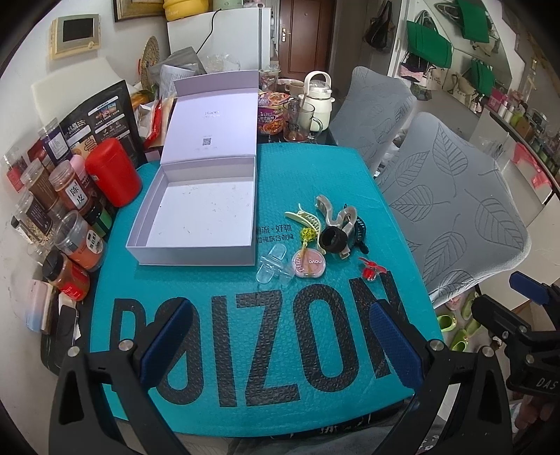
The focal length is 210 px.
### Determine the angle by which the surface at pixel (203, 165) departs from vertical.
about 4°

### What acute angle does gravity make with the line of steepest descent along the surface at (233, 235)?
about 89°

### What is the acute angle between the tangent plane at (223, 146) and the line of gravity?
about 63°

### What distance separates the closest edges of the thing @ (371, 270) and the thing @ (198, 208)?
about 6.7 inches

